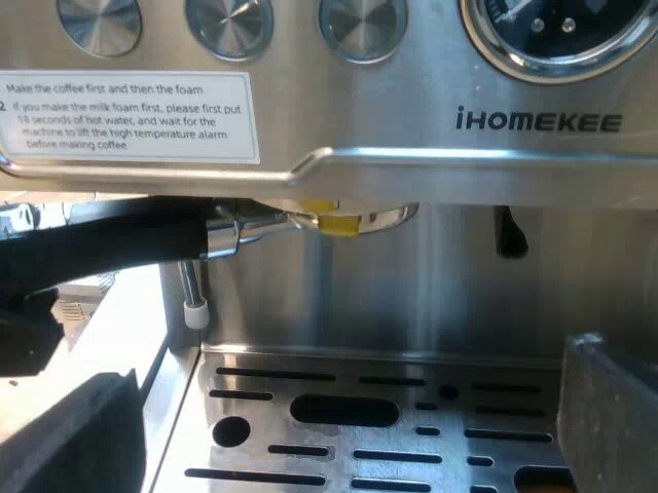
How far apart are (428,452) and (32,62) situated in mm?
240

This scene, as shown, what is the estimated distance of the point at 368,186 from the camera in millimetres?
167

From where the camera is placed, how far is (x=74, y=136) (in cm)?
16.5

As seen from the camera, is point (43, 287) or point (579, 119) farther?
point (43, 287)

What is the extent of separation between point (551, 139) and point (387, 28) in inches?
1.94

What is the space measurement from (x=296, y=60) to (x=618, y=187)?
0.286ft

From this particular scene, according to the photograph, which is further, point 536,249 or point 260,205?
point 536,249

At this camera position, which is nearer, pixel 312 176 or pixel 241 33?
pixel 241 33

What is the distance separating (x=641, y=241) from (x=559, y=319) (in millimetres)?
58

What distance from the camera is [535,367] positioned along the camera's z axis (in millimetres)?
347

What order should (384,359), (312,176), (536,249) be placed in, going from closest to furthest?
1. (312,176)
2. (536,249)
3. (384,359)

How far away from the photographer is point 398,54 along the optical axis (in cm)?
14.5

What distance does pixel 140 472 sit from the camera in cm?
9.9

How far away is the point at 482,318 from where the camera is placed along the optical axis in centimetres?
33.8

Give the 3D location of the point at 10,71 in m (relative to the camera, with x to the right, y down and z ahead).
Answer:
(-0.080, -0.046, 0.155)

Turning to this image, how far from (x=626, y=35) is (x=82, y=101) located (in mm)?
130

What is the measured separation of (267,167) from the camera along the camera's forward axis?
0.545 ft

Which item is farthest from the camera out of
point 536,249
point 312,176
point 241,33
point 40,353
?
point 536,249

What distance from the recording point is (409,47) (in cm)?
14.4

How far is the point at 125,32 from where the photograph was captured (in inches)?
5.77

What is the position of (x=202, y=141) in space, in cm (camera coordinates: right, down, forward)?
(-3.5, -3.0, 16.3)

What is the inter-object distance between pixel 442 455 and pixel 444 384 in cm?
4.5

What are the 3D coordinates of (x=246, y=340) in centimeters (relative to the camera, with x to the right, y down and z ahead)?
(-5.3, 4.8, 36.1)
